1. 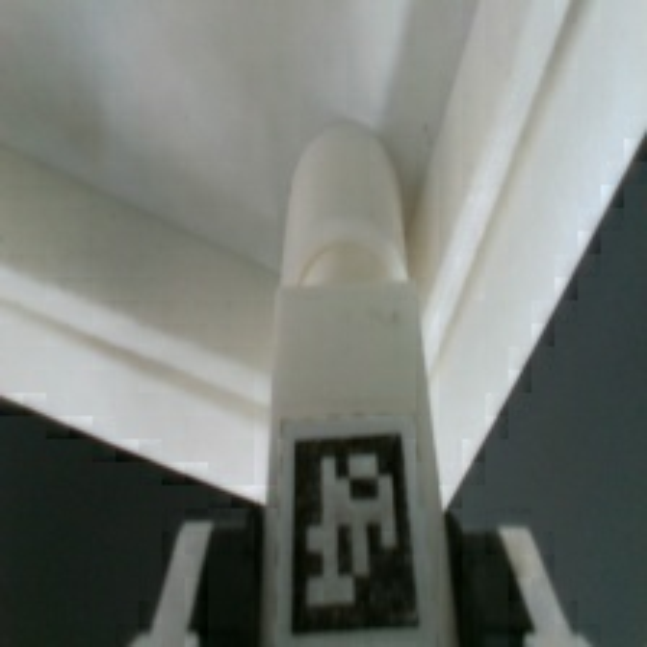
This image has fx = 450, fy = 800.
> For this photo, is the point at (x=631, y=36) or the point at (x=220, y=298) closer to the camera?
point at (x=631, y=36)
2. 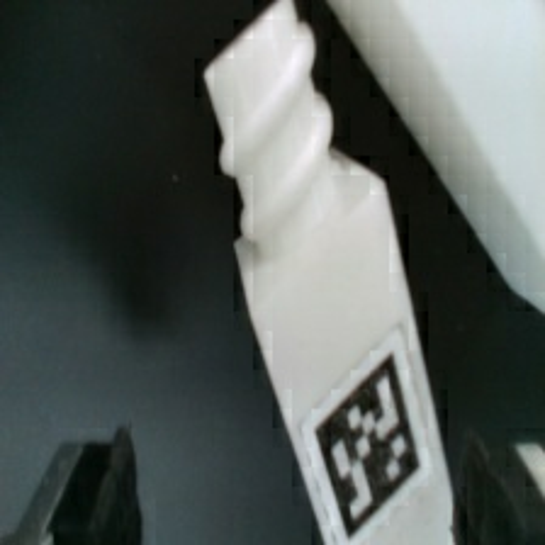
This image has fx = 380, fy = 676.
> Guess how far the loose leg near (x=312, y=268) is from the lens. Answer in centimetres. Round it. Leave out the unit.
8
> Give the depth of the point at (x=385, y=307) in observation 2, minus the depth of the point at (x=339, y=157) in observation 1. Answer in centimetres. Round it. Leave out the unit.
-4
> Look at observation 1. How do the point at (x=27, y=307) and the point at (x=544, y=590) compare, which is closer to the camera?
point at (x=544, y=590)
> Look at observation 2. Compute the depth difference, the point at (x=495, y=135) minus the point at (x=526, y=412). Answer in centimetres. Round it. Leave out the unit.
-5
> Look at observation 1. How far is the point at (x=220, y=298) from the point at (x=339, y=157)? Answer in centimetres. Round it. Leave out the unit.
4
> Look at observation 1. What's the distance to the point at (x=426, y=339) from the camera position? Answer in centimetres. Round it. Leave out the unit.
12
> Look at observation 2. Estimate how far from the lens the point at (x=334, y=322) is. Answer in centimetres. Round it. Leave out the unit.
8
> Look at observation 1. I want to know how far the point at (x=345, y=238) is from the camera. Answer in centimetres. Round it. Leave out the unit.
11
